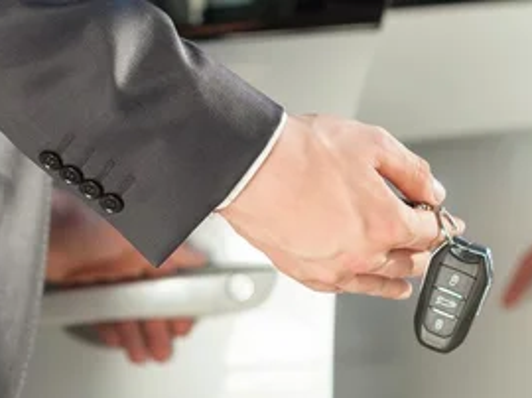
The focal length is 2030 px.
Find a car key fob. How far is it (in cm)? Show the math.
Position in the image: (452, 294)
Endpoints: (432, 349), (471, 243)
Apparent size = sqrt((471 - 432)**2 + (349 - 243)**2) = 113 px
True size ~ 7.2 cm
Depth = focal length * true size / apparent size = 2030 * 7.2 / 113 = 129.3 cm
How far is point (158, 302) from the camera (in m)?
1.654
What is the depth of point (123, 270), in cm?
165.2
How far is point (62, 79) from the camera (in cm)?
118.5
